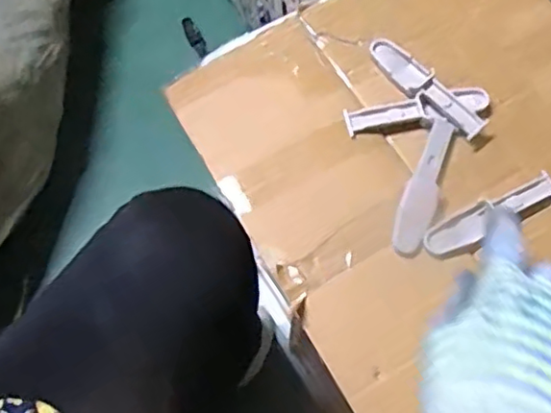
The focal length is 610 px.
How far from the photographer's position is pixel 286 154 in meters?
0.421

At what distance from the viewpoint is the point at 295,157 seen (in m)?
0.419

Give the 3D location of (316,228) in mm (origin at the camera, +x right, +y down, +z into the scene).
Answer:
(27, 14, 399)

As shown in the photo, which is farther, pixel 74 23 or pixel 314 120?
pixel 74 23

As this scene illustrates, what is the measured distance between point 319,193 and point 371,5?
17.0 centimetres

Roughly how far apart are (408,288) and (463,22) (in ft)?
0.738

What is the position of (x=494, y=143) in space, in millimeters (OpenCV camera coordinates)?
(157, -45, 428)

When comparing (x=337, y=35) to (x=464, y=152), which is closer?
(x=464, y=152)

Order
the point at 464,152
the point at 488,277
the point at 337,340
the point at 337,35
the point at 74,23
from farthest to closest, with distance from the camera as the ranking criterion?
the point at 74,23, the point at 337,35, the point at 464,152, the point at 337,340, the point at 488,277

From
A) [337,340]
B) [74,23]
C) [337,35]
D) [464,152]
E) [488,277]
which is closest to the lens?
[488,277]

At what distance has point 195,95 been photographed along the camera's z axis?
45.5cm

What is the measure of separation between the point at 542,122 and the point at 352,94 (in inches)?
5.58

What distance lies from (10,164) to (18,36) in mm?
167

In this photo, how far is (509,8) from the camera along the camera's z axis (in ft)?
1.564

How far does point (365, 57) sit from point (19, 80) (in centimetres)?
47.2

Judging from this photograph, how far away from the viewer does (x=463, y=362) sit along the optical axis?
0.866 feet

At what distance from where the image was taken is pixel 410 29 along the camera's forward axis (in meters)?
0.466

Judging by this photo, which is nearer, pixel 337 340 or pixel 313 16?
pixel 337 340

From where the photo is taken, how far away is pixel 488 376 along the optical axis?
255 mm

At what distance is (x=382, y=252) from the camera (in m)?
0.391

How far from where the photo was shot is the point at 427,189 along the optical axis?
40.5 centimetres

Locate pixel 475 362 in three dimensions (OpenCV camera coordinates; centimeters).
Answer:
(8.7, 6.8, 26.0)

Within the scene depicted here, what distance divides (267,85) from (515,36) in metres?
0.200
